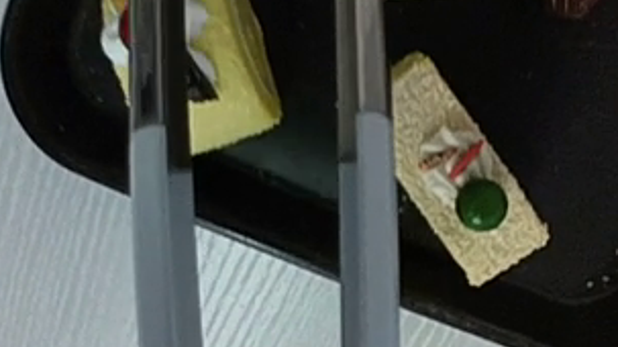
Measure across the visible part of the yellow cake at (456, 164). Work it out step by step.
True span ≈ 2.6 cm
Edge pixels: (410, 197), (487, 143)
Span in the image = sqrt((487 - 410)^2 + (197 - 143)^2) = 94 px
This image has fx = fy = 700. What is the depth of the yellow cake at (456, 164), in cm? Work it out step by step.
Depth = focal length * true span / span in the image = 700 * 2.6 / 94 = 19.4 cm
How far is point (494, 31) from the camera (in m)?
0.214
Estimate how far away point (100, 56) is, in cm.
22.2
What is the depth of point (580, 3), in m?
0.182
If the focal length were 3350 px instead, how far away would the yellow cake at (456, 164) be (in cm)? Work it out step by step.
Depth = focal length * true span / span in the image = 3350 * 2.6 / 94 = 92.7 cm
